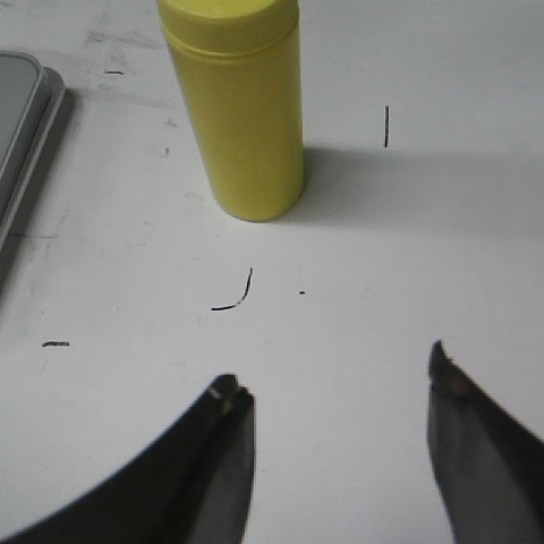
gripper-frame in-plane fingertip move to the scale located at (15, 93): Left by 20.7 cm / up by 4.3 cm
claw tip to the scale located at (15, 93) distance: 35.1 cm
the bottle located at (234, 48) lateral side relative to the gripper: Left
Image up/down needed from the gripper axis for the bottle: Up
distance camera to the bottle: 23.9 cm
